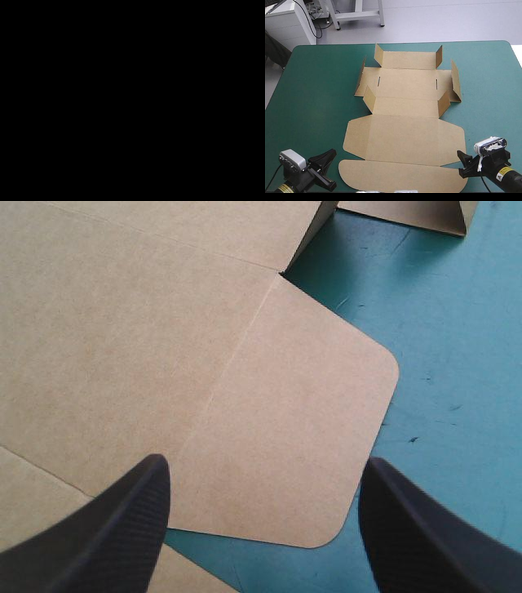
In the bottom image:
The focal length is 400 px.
Query: What distance is the spot at pixel [491, 508] from the camera at? A rough figure will do.
Result: 211 mm.
Query: Could you check if the box at [123, 323] is closer to the camera than 200 mm?
Result: No.
Query: The spot at pixel [469, 543] and the spot at pixel [472, 269]: which is further from the camera?
Result: The spot at pixel [472, 269].
